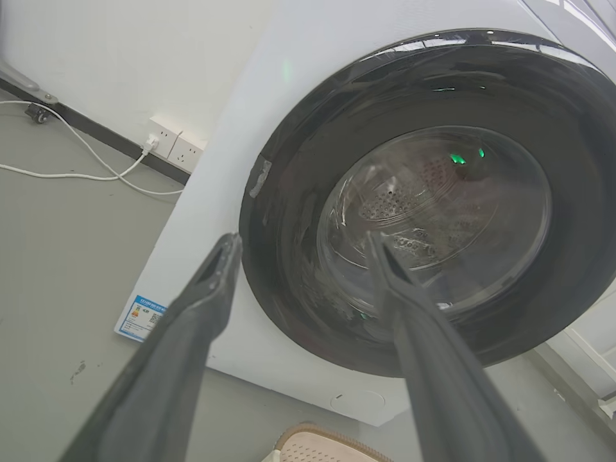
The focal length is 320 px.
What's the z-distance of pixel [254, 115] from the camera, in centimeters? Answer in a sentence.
It's about 35.1 cm away.

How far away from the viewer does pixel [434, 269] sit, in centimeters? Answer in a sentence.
Its depth is about 52.4 cm.

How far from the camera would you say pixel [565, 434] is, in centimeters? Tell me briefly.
Depth: 110.3 cm.

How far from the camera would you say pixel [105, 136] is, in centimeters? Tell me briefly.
About 99.4 cm.

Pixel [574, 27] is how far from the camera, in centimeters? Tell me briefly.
Depth: 32.9 cm.

